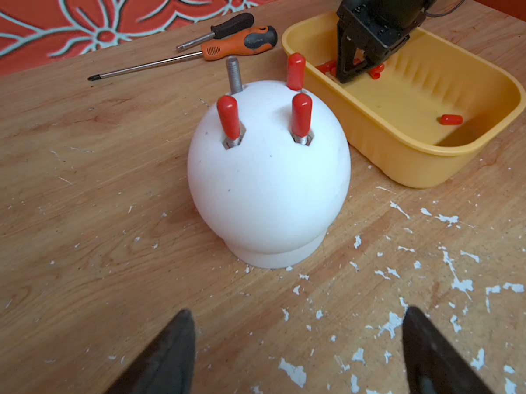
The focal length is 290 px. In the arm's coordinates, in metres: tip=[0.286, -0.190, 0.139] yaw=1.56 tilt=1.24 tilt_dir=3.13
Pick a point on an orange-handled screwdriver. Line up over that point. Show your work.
Orange-handled screwdriver: at (254, 39)
Going straight down, the gripper lands at: (295, 390)
Offset right in the picture ≈ -0.059 m
Offset up in the picture ≈ 0.373 m
Picture right, in the arm's axes = (cos(yaw), sin(yaw)) = (cos(1.56), sin(1.56)) = (0.011, 1.000)
Picture up, in the arm's axes = (-sin(yaw), cos(yaw)) = (-1.000, 0.011)
Move = offset right × picture right + offset up × picture up = -0.059 × (0.011, 1.000) + 0.373 × (-1.000, 0.011) = (-0.374, -0.055) m
Goal = tip + move = (0.286, -0.190) + (-0.374, -0.055) = (-0.088, -0.245) m
Distance to move = √((-0.374)² + (-0.055)²) = 0.378 m
Lined up to begin with (within 0.02 m)? 0.378 ≥ 0.02, so no
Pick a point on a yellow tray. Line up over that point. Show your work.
Yellow tray: at (437, 80)
Going straight down, the gripper lands at: (295, 390)
Offset right in the picture ≈ 0.176 m
Offset up in the picture ≈ 0.288 m
Picture right, in the arm's axes = (cos(yaw), sin(yaw)) = (cos(1.56), sin(1.56)) = (0.011, 1.000)
Picture up, in the arm's axes = (-sin(yaw), cos(yaw)) = (-1.000, 0.011)
Move = offset right × picture right + offset up × picture up = 0.176 × (0.011, 1.000) + 0.288 × (-1.000, 0.011) = (-0.286, 0.179) m
Goal = tip + move = (0.286, -0.190) + (-0.286, 0.179) = (0.000, -0.011) m
Distance to move = √((-0.286)² + 0.179²) = 0.337 m
Lined up to begin with (within 0.02 m)? 0.337 ≥ 0.02, so no
